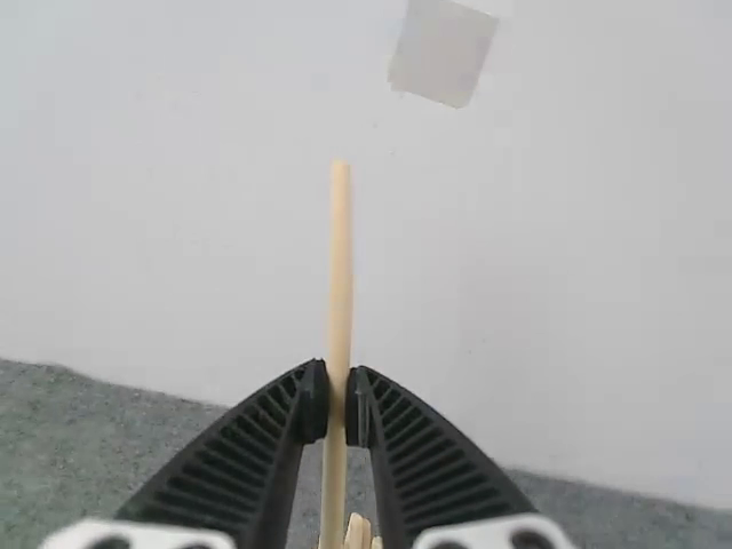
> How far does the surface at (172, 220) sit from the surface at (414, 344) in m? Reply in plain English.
It's about 0.224 m.
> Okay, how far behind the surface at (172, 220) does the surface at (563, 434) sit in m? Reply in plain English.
It's 0.071 m farther away.
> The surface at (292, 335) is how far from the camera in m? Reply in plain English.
It's 0.458 m away.
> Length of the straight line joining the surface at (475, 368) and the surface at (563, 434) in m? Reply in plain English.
Best guess: 0.113 m.
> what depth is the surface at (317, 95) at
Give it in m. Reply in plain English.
0.344 m, roughly.
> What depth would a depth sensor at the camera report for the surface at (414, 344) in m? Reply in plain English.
0.446 m.
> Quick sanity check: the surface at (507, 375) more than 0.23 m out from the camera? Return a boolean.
true
